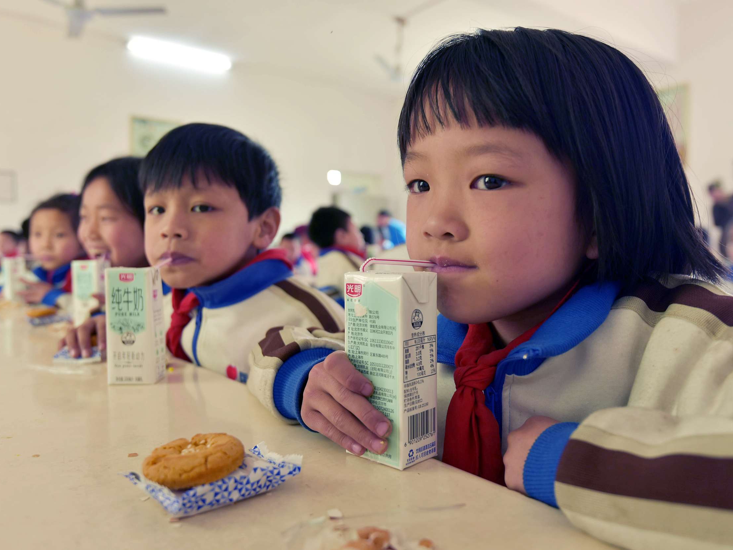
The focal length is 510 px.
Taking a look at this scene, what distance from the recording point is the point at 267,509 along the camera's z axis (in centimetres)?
43

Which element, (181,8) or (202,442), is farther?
(181,8)

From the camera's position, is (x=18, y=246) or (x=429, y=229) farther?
(x=18, y=246)

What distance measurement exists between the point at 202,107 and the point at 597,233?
6.90 metres

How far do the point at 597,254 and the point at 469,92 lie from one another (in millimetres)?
248

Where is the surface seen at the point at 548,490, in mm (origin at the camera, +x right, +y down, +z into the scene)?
(155, 184, 443)

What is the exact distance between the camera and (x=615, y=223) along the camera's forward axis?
0.59m

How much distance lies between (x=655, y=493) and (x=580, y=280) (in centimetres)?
33

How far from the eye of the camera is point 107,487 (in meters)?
0.47

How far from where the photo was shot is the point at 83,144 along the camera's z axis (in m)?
5.66

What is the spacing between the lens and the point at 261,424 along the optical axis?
666 mm

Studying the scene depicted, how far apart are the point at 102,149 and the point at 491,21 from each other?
4544 mm

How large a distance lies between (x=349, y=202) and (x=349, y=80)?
1.83 meters

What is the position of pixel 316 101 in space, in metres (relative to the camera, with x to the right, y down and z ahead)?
(-0.77, -2.63, 7.75)

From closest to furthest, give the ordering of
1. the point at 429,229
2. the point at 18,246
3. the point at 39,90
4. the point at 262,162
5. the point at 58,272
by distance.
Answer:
the point at 429,229
the point at 262,162
the point at 58,272
the point at 18,246
the point at 39,90

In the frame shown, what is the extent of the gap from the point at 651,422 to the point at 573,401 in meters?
0.17

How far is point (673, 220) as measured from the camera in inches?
24.9

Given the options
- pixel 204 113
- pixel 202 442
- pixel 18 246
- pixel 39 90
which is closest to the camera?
pixel 202 442

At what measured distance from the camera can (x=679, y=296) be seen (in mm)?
570

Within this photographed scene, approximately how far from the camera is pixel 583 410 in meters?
0.57

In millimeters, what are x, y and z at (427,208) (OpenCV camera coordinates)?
(75, -81, 628)

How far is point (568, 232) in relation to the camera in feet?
1.99

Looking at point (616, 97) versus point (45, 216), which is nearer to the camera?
point (616, 97)
